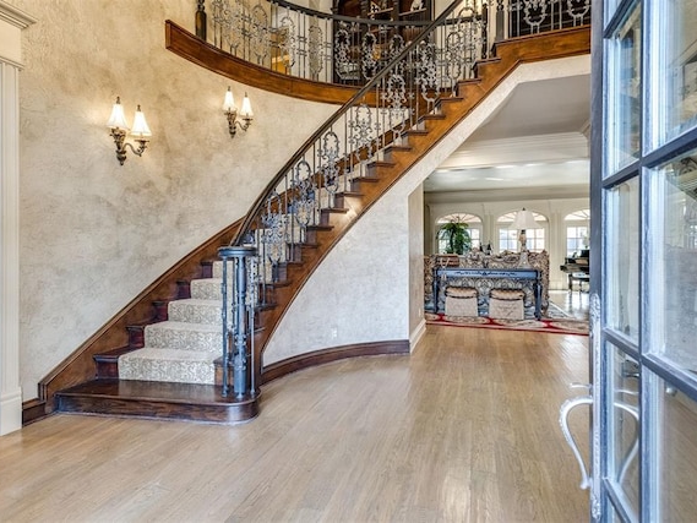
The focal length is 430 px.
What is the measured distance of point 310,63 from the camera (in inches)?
253

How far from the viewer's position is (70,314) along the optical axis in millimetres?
3170

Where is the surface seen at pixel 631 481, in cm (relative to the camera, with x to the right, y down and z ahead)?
(54, 42, 83)

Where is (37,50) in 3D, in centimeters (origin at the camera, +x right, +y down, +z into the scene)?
(-211, -143, 285)

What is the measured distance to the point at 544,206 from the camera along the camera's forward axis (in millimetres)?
12837

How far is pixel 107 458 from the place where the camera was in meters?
2.36

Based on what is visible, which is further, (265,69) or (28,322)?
(265,69)

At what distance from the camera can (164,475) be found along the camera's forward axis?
2.19 metres

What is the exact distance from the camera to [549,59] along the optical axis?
14.5 feet

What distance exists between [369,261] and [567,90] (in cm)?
285

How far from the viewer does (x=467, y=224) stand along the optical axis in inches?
530

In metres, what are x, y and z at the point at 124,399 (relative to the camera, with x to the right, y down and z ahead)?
(-1.57, 0.97, 2.96)

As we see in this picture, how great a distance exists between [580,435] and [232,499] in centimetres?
210

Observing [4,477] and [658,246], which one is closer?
[658,246]

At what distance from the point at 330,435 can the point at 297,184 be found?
9.31ft

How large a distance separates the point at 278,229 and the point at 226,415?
1.96 m

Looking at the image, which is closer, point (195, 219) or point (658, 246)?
point (658, 246)

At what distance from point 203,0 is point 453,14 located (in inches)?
161

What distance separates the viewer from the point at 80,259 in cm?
324

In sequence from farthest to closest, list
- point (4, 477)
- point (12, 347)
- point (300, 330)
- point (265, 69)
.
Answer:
1. point (265, 69)
2. point (300, 330)
3. point (12, 347)
4. point (4, 477)

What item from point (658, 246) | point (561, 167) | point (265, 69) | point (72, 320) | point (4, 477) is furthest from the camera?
point (561, 167)

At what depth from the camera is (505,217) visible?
1319cm

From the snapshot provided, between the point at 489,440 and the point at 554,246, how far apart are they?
38.1ft
